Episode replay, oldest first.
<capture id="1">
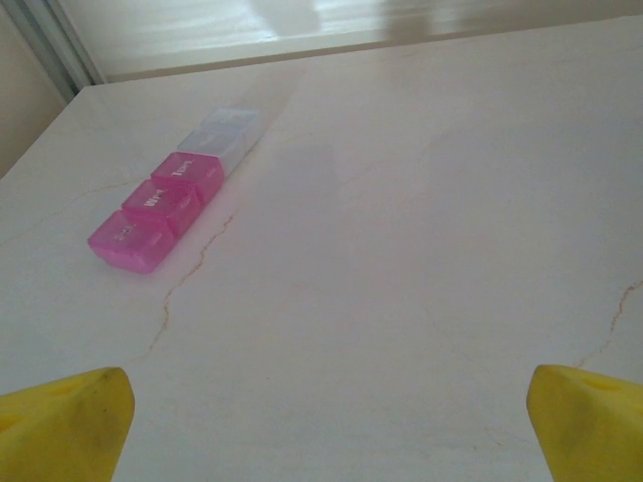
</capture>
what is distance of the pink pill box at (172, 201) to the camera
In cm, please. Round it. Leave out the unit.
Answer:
24
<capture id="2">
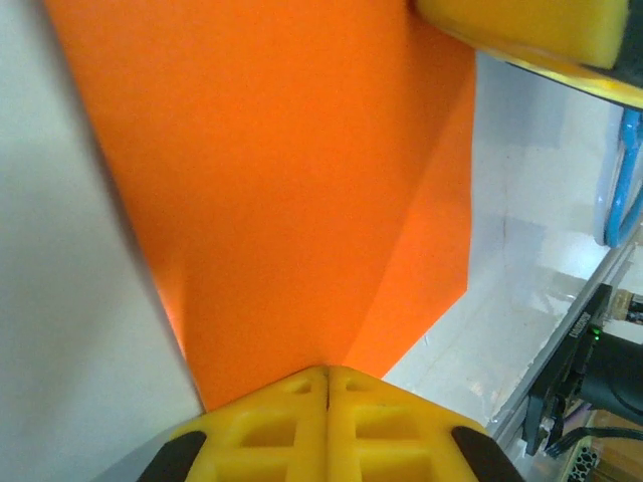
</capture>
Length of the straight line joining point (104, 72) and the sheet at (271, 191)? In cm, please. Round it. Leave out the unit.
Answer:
3
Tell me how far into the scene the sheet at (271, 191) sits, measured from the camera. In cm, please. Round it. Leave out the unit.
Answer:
7
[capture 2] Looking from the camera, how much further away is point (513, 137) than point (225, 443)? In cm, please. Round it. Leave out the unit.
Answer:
8
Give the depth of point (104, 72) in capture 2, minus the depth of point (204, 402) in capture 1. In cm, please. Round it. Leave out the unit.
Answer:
-12
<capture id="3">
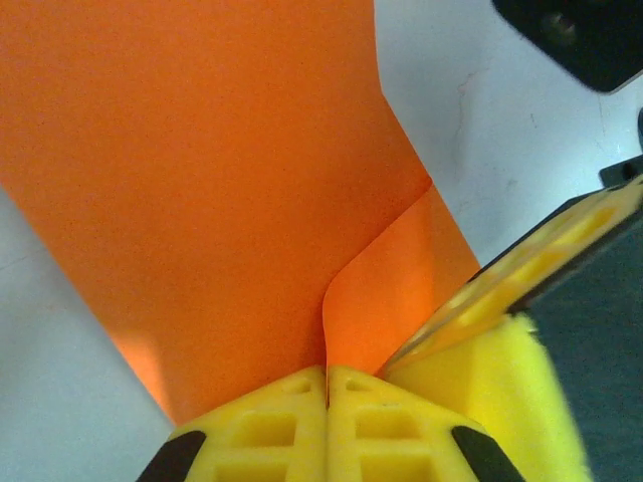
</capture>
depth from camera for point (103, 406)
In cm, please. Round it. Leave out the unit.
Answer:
7
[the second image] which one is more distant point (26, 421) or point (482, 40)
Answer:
point (482, 40)
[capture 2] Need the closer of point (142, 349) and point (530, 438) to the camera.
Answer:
point (142, 349)
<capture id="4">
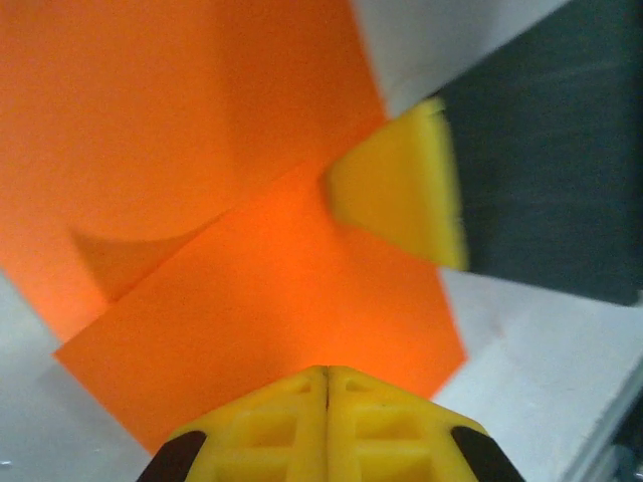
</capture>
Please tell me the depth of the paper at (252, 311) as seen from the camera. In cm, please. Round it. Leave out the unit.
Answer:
10
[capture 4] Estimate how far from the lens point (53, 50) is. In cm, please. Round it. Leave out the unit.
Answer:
7
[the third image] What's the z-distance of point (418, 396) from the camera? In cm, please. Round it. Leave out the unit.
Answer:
8
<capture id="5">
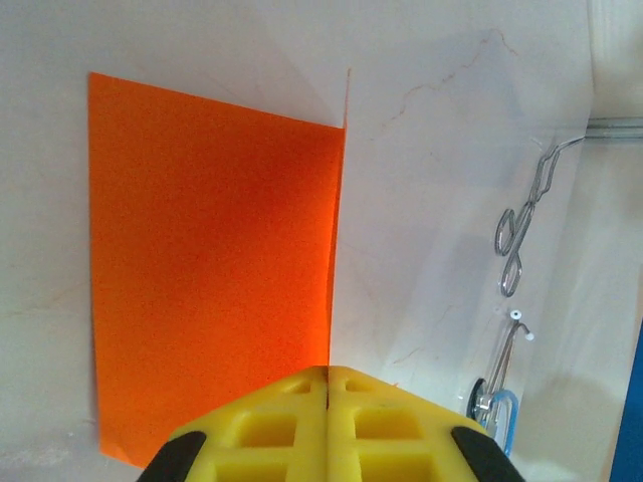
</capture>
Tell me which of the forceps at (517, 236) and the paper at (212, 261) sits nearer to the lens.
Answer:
paper
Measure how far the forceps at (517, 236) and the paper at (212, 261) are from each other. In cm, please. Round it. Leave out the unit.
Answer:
37
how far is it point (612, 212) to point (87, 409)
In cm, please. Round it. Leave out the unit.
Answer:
82
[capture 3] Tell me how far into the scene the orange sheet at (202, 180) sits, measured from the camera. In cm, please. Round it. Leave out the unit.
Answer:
9
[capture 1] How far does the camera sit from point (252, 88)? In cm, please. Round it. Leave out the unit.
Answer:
37
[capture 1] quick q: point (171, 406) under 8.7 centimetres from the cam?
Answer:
no
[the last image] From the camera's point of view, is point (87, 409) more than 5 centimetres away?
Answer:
yes
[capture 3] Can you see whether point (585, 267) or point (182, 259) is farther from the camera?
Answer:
point (182, 259)
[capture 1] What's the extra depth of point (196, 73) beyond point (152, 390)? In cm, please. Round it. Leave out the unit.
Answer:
23
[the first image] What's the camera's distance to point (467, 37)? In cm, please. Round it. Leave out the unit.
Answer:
39
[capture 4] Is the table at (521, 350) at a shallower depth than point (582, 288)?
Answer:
no
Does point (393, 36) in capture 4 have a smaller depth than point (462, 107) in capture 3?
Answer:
yes
